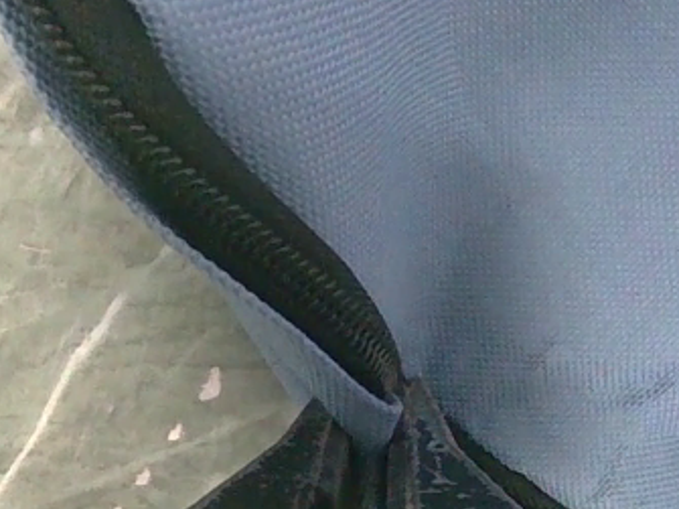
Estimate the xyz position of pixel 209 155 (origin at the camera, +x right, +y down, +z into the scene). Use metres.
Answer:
(-0.015, -0.012, 0.107)

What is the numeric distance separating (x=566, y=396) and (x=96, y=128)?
0.093 m

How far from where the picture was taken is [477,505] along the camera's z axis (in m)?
0.087

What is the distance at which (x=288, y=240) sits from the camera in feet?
0.361

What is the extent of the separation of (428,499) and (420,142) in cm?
6.0

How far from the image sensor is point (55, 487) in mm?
157

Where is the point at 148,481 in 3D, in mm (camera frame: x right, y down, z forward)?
(-35, 42, 163)

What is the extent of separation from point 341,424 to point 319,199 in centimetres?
3.1

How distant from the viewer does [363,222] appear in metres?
0.128

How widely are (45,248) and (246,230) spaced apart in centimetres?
5.1

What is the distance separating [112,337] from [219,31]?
6.5 centimetres

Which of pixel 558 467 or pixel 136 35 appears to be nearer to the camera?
pixel 136 35

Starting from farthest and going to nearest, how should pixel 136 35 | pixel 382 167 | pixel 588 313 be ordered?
pixel 588 313 > pixel 382 167 > pixel 136 35

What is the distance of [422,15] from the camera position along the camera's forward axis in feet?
0.409

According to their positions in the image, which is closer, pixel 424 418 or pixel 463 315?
pixel 424 418

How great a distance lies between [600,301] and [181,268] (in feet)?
0.237

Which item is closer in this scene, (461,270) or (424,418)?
(424,418)

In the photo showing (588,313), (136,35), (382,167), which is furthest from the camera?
(588,313)

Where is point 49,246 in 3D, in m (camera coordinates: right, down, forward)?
(-0.046, -0.001, 0.144)

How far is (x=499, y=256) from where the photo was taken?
0.475ft

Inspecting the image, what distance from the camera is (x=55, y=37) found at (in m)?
0.097

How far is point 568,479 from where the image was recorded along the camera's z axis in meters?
0.154

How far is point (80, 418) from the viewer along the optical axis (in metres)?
0.155
